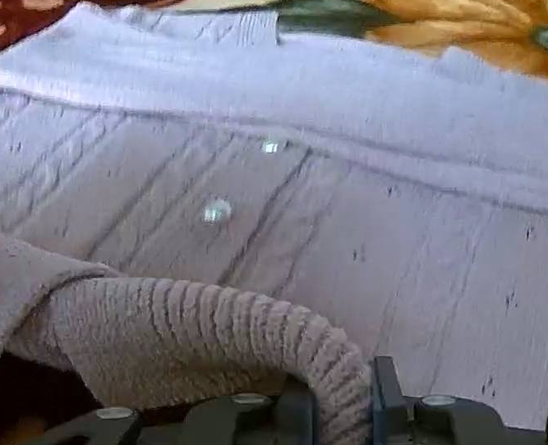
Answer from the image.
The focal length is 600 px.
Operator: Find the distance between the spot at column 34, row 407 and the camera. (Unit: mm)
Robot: around 202 millimeters
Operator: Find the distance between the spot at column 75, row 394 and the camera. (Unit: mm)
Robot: around 194 millimeters
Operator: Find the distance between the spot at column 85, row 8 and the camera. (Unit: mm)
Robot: around 504 millimeters
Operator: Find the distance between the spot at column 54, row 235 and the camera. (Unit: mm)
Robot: around 274 millimeters
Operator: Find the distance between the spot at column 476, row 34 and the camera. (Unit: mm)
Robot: around 621 millimeters
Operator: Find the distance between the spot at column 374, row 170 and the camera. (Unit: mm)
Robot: around 320 millimeters
